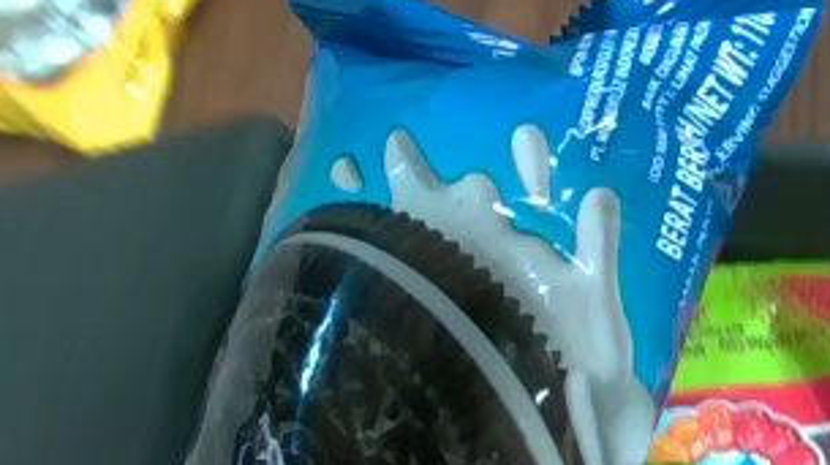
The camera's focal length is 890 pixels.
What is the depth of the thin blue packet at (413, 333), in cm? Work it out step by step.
True size ≈ 3.8 cm
Edge pixels: (246, 293), (661, 394)
Apparent size = √((661 − 246)² + (394 − 293)²) = 427 px
Distance = focal length × true size / apparent size = 890 × 3.8 / 427 = 7.9 cm
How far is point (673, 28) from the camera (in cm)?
8.1
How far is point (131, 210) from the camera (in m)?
0.181
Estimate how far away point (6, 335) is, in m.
0.205
